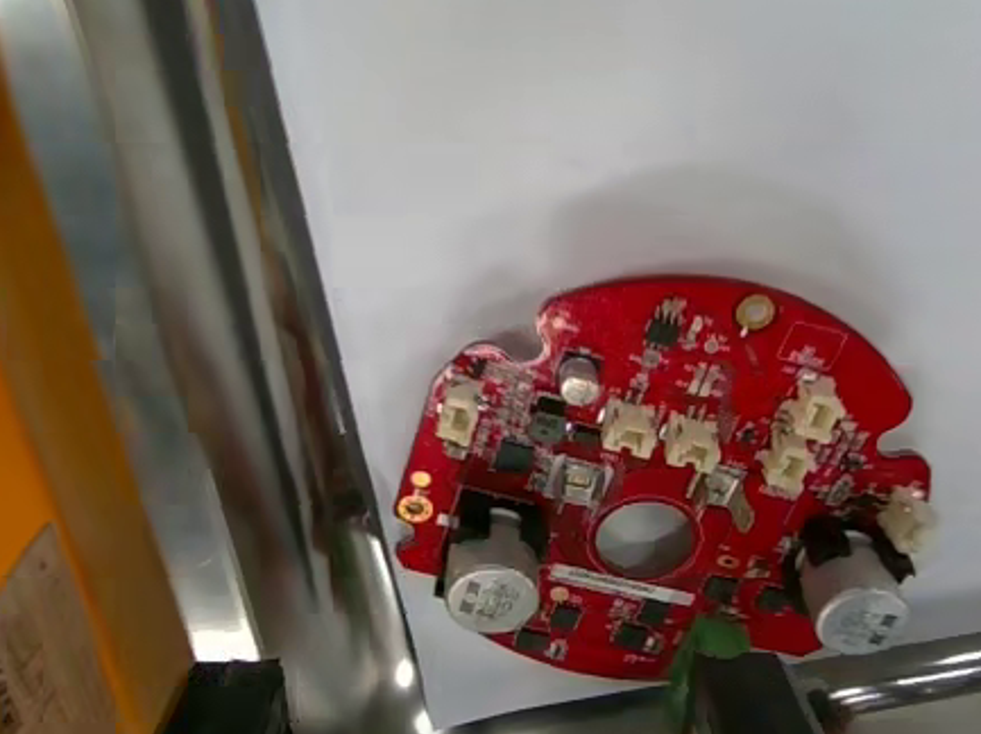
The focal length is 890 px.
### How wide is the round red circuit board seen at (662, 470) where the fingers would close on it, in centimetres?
9.5 cm

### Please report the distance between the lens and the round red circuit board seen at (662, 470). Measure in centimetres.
15.5 cm

